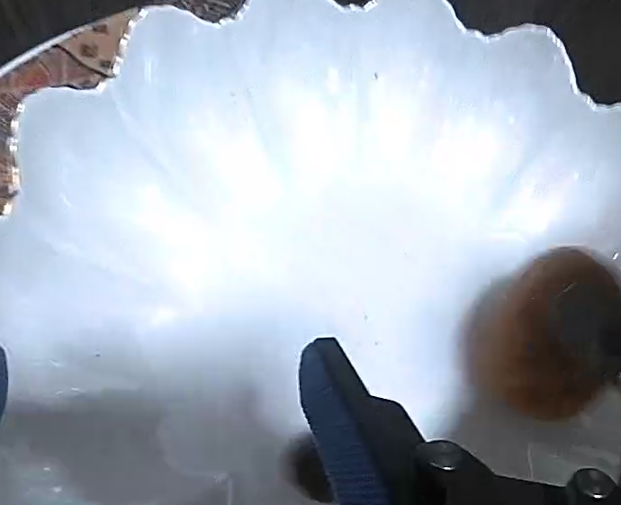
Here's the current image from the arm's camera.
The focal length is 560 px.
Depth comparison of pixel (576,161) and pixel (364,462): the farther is pixel (576,161).
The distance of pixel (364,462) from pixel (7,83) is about 25.9 cm.
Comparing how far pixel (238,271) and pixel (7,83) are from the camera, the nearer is pixel (238,271).
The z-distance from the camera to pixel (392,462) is 8.7 cm.
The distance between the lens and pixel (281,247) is 21.9 cm.
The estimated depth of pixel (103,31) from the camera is 27.5 cm.
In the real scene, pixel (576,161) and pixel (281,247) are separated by 13.9 cm, point to point.
